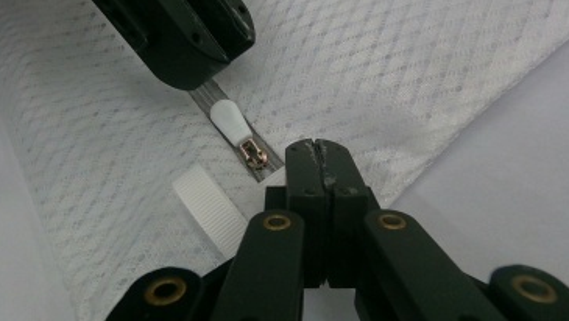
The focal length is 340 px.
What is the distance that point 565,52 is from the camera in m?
0.123

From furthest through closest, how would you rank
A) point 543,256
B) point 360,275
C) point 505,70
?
point 505,70 → point 543,256 → point 360,275

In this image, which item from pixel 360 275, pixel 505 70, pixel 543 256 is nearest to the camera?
pixel 360 275

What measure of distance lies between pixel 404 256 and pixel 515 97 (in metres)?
0.095

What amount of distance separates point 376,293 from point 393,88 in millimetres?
82

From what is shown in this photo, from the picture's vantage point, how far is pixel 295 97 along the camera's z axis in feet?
0.434

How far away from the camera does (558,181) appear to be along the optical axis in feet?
0.338

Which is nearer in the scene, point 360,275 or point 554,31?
point 360,275

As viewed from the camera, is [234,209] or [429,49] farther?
[429,49]

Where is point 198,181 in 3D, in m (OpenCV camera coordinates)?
(-0.026, 0.006, 0.105)

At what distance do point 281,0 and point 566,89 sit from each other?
4.69 inches

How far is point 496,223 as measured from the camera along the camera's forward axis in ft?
0.330

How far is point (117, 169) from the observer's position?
0.131 m

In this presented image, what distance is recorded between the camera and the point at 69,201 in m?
0.128

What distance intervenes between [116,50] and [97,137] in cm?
4.5

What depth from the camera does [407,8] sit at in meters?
0.141

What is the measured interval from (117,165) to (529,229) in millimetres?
142

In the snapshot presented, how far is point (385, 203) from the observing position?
0.104m

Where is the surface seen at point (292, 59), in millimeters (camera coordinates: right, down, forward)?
(3, -42, 140)

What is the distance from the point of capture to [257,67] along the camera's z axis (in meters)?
0.141

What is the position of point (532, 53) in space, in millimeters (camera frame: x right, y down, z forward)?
(92, -40, 122)

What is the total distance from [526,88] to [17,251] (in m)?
0.194

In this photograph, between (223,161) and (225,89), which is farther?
(225,89)
